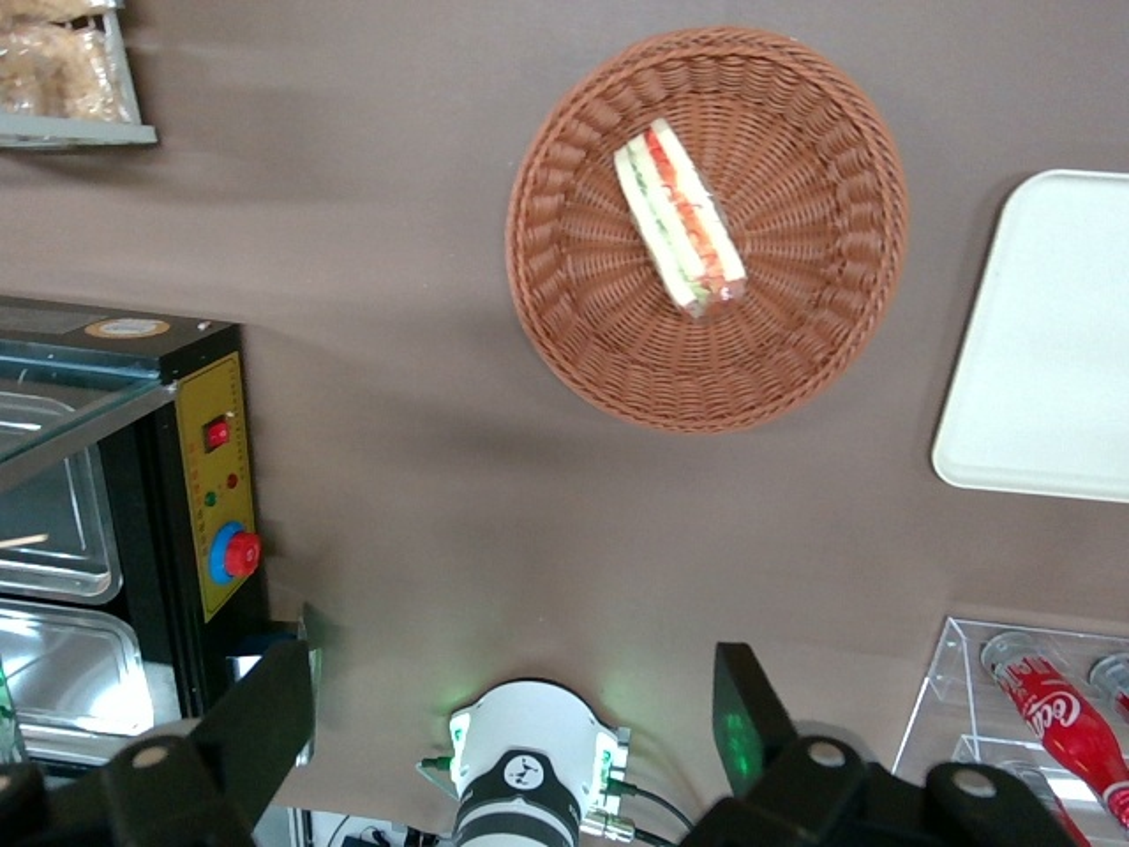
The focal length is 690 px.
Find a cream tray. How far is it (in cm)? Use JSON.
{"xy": [1039, 353], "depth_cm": 56.6}
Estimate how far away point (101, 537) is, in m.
0.587
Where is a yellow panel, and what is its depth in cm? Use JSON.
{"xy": [212, 477], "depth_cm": 59.9}
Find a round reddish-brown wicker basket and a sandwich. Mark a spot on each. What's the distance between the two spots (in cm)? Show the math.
Round reddish-brown wicker basket: at (565, 300), depth ≈ 56.9 cm
Sandwich: at (680, 221), depth ≈ 45.9 cm
Gap in the image plane ≈ 8.4 cm
Depth gap = 56.9 − 45.9 = 11.0 cm
Straight-line distance = √(gap in the image plane² + depth gap²) = √(8.4² + 11.0²) = 13.8 cm
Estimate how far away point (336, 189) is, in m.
0.571
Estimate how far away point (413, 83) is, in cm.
53.5
